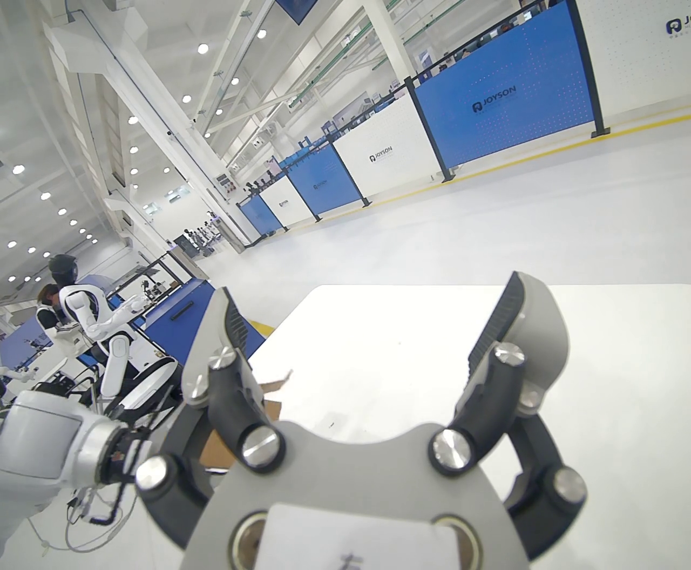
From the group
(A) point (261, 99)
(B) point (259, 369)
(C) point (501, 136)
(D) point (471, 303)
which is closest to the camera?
(D) point (471, 303)

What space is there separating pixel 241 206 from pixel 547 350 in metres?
6.12

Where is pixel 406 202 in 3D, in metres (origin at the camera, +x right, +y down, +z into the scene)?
(0.690, -0.907, 3.342)

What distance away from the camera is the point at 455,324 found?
0.53 metres

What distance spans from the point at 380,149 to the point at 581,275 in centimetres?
289.5

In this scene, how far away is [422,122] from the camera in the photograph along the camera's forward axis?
295.5cm

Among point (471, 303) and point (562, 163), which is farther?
point (562, 163)

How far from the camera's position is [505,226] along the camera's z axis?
71.90 inches

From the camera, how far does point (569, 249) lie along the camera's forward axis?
137.3 cm

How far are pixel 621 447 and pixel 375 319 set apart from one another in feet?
1.56

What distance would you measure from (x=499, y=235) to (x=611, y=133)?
5.024 feet

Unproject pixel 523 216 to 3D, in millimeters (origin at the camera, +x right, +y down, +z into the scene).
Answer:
(1198, -398, 1821)

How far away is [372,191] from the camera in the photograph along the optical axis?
397.8cm

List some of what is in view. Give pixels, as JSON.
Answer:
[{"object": "carton", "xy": [273, 411]}]

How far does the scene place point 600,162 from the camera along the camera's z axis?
6.025ft

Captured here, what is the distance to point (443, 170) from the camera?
316.2cm

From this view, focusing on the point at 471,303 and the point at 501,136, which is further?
the point at 501,136

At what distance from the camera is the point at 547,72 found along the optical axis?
2.03m
